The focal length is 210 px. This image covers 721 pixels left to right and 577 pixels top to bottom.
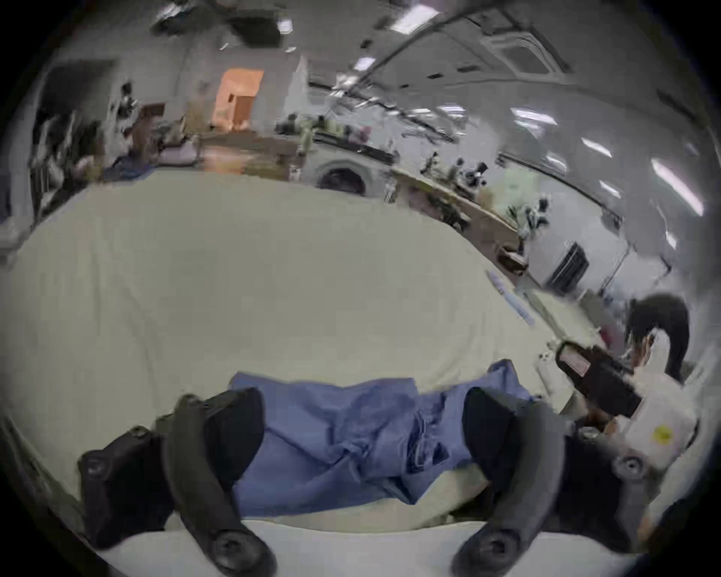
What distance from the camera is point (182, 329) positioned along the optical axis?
213 mm

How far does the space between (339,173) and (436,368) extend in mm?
1343

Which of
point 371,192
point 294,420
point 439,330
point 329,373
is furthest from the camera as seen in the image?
point 371,192

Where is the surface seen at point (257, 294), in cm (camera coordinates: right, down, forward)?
(-16.4, 0.8, 31.5)

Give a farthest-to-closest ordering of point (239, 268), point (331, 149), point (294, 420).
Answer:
point (331, 149)
point (239, 268)
point (294, 420)

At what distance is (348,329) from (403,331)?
0.356ft

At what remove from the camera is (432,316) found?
0.449m

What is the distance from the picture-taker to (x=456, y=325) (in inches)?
18.12

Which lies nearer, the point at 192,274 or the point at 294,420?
the point at 294,420

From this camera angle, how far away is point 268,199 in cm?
64.6

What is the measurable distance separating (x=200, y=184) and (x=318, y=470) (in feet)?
2.935

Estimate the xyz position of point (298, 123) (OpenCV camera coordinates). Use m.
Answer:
(-0.770, -2.050, 2.053)

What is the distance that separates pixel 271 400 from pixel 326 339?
0.123 meters

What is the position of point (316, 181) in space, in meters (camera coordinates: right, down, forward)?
(-0.299, -0.716, 1.288)

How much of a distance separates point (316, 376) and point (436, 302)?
359mm

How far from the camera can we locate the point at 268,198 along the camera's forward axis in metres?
0.655

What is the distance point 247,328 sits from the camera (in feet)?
0.856

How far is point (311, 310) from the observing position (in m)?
0.333

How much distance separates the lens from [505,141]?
4.551 m

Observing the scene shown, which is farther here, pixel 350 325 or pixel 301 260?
pixel 301 260

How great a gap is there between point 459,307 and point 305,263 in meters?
0.402

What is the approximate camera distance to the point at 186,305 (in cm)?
23.9

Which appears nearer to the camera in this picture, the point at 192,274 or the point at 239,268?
the point at 192,274
